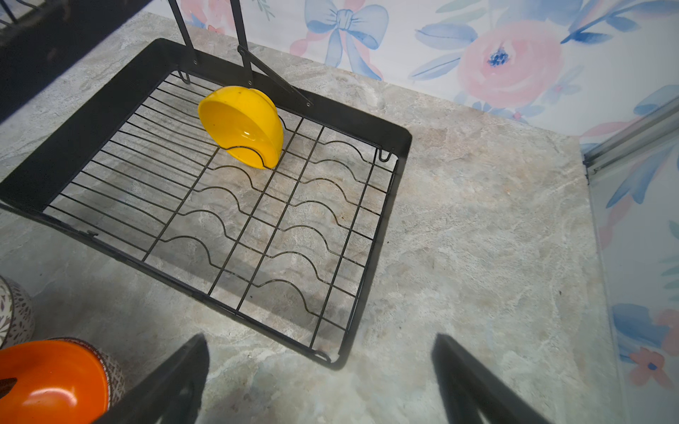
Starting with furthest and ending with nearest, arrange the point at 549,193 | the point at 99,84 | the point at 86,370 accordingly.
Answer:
1. the point at 99,84
2. the point at 549,193
3. the point at 86,370

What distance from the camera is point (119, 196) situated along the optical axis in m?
0.332

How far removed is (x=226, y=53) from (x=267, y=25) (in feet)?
0.304

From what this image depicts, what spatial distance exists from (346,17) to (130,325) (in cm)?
51.6

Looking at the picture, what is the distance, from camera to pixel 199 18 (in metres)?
0.473

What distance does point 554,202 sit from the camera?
374mm

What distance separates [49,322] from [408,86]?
0.616 m

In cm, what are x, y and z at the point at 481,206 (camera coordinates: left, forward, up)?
(-24.7, 36.4, 0.9)

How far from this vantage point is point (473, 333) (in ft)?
0.968

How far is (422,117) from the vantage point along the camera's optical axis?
0.426m

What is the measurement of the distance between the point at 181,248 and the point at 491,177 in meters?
0.476

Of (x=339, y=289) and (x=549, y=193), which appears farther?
(x=549, y=193)

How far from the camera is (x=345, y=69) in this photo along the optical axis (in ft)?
1.521

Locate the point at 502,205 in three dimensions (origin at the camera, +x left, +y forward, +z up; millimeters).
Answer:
(-281, 367, 10)

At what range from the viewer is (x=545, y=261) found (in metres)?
0.337

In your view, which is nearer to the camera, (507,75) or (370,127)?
(370,127)

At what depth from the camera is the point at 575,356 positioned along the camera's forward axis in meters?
0.292
